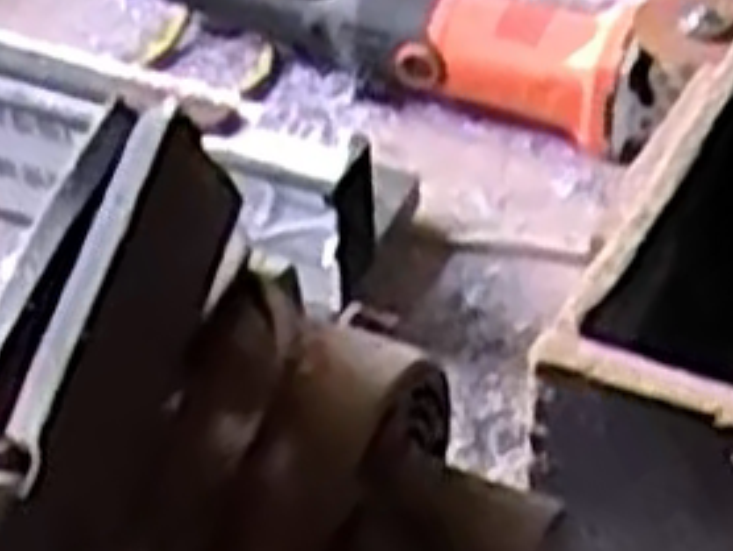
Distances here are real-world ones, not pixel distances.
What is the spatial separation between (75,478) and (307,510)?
0.070 m

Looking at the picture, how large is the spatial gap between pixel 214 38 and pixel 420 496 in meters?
0.634

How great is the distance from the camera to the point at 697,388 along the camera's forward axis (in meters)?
0.625

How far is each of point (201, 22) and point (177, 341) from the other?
0.634 m

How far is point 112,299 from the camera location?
1.406 feet

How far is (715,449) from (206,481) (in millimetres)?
216

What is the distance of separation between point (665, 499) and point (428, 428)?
0.156m

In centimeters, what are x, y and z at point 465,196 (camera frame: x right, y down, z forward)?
(5.2, -4.1, 97.6)

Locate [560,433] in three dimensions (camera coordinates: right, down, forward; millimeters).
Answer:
(69, 56, 657)

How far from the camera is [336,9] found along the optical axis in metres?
1.046

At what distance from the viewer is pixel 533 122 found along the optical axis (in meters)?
0.999

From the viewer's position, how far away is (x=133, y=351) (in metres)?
0.446

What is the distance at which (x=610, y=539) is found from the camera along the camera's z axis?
0.675 meters

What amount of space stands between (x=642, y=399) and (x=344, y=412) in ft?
0.560

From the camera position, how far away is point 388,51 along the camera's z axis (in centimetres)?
102.4

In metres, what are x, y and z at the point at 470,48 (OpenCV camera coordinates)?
(0.056, -0.121, 0.997)

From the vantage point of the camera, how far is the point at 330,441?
0.476 metres

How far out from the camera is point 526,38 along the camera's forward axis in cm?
99.9
